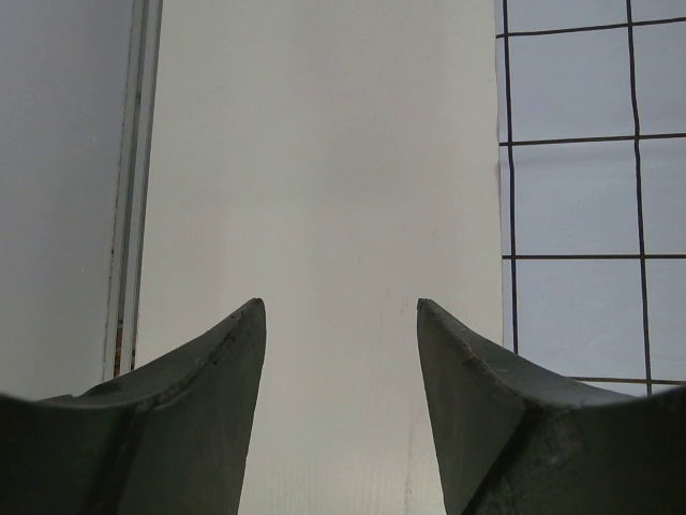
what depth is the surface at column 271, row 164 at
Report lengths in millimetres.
329 mm

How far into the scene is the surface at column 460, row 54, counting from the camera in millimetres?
309 mm

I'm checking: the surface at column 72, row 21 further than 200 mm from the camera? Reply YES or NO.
YES

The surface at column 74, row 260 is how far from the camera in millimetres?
360 mm

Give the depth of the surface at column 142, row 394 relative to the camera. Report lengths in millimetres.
69 mm

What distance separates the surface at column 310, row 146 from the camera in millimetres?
324 mm

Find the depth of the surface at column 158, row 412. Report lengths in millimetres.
65 mm

